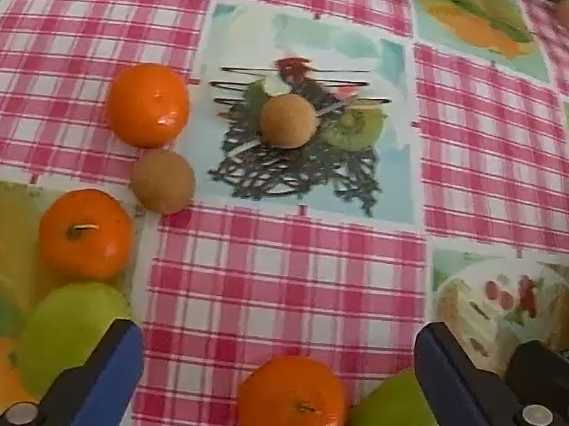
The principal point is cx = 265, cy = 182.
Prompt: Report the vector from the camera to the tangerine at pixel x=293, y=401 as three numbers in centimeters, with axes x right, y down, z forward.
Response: 0.6, 6.5, 13.6

